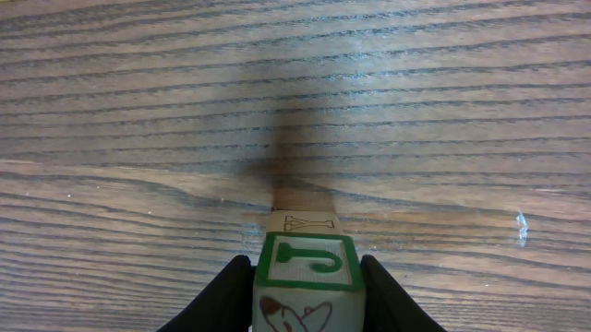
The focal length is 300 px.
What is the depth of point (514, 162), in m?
0.13
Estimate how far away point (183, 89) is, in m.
0.13
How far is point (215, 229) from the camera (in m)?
0.14
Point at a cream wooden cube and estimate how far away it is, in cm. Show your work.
Pixel: (308, 299)
Opposite edges: (255, 282), (363, 282)
Size in pixels = 363 − 255 = 108 px
Physical size ≈ 2.8 cm
Depth = focal length × physical size / size in pixels = 300 × 2.8 / 108 = 7.8 cm
